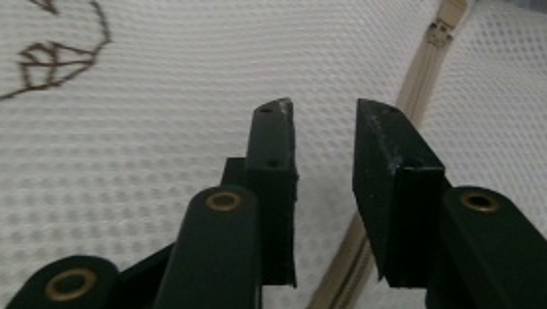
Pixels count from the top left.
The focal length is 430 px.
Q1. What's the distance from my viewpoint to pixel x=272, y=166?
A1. 82 mm.

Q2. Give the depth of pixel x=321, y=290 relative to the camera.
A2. 115 mm.

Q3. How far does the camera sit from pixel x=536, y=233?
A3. 64 mm.

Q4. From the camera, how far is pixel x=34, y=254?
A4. 111 mm.

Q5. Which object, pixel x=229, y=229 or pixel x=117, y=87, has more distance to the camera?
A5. Pixel x=117, y=87.

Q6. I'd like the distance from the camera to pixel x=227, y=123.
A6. 148 mm.

